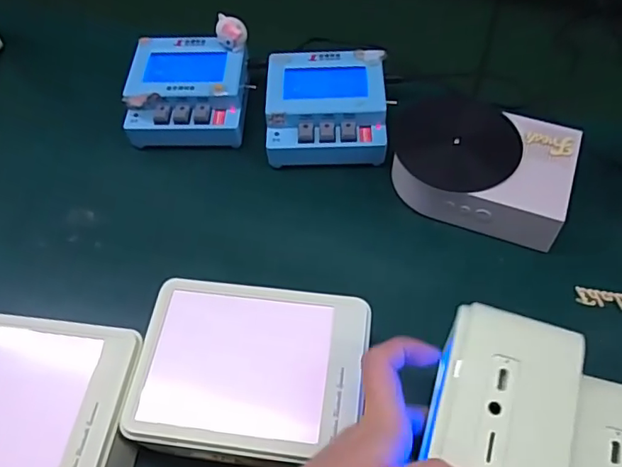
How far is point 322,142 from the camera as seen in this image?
17.76 inches

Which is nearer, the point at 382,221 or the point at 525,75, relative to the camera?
the point at 382,221

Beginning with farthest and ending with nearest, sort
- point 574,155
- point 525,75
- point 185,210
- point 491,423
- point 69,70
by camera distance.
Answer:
point 69,70 > point 525,75 > point 185,210 > point 574,155 > point 491,423

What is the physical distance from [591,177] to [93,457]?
16.56 inches

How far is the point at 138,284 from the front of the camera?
424 mm

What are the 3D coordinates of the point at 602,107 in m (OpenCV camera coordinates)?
(0.269, -0.116, 0.497)

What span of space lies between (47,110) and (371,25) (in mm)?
388

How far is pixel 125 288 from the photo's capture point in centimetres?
42.2

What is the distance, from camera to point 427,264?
17.29 inches

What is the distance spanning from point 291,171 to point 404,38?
0.259m

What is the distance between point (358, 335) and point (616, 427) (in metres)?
0.145

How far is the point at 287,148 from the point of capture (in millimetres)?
451

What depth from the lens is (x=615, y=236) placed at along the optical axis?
0.420 metres

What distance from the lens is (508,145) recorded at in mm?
415

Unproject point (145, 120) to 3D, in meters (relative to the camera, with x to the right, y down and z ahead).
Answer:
(-0.145, -0.099, 0.471)

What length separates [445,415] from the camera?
0.746 ft

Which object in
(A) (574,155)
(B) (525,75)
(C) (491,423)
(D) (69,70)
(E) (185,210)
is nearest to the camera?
(C) (491,423)

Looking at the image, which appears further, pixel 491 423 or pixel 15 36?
pixel 15 36

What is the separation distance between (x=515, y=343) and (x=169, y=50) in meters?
0.403

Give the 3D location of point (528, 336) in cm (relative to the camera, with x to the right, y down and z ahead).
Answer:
(9.5, 4.5, 23.6)

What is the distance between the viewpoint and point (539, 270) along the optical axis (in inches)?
16.07

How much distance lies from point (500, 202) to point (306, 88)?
18.8 centimetres
